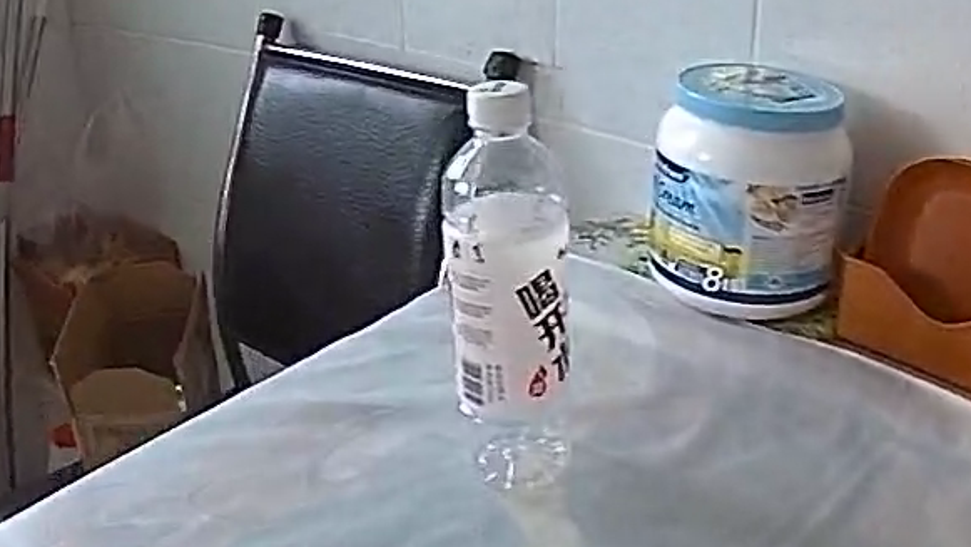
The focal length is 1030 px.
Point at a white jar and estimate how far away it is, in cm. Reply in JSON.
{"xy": [749, 156], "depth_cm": 64.5}
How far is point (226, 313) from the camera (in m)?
1.18
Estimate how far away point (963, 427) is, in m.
0.62
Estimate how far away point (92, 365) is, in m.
1.04
